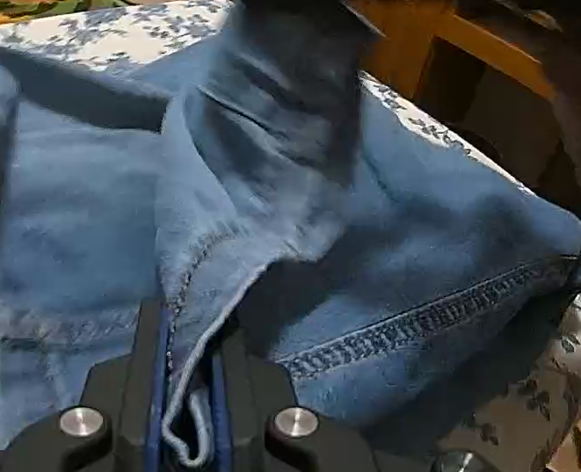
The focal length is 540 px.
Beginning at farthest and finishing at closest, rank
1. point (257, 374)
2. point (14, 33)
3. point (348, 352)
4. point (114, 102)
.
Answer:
point (14, 33)
point (114, 102)
point (348, 352)
point (257, 374)

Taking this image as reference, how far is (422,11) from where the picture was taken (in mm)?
1279

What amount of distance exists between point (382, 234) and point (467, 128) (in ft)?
4.961

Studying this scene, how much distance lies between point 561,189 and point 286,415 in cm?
86.7

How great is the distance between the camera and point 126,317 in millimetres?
165

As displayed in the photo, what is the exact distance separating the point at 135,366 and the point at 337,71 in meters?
0.128

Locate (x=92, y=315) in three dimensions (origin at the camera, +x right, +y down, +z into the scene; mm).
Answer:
(-62, 26, 164)

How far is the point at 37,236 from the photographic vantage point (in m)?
0.181

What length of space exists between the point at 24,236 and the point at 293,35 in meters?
0.122

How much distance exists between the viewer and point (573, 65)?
0.515 feet

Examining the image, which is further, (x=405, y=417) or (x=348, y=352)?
(x=405, y=417)

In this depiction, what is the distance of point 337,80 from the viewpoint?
0.184 metres

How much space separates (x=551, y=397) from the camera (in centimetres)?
24.7

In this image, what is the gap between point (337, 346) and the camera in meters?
0.163

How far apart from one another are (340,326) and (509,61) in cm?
119.9

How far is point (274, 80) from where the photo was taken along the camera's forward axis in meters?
0.186

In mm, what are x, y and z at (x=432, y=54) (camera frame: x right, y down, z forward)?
(380, -453, 1308)

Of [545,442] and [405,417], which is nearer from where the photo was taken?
[405,417]

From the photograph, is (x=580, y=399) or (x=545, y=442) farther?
(x=580, y=399)

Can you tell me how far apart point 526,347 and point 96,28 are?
410 millimetres

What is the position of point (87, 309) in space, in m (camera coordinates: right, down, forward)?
(-0.065, 0.025, 0.165)

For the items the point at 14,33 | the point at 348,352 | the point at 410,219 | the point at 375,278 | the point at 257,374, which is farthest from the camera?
the point at 14,33

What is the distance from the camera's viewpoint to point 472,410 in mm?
224
